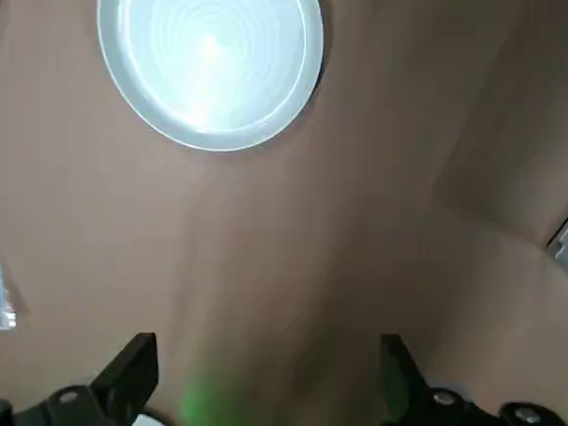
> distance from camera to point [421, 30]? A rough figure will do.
32cm
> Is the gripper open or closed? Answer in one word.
Open
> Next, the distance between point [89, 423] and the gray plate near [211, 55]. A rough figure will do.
31cm
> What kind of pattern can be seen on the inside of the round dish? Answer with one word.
Rings
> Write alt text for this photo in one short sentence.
A pale round plate on a brown surface, seen from above two black gripper fingers.
